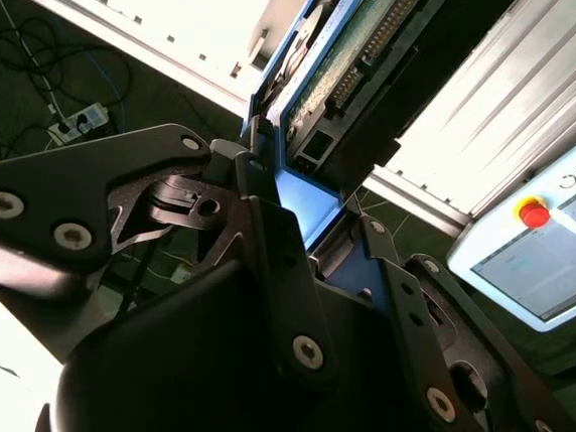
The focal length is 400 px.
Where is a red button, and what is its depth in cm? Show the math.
Pixel: (533, 212)
Endpoints: (523, 204), (544, 225)
Size in the image = sqrt((544 - 523)^2 + (225 - 204)^2) = 30 px
True size ≈ 3.3 cm
Depth = focal length * true size / size in the image = 400 * 3.3 / 30 = 44.0 cm
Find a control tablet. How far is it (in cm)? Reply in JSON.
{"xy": [531, 251], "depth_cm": 50.4}
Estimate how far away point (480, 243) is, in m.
0.505
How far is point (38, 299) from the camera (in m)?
0.067
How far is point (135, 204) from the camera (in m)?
0.106
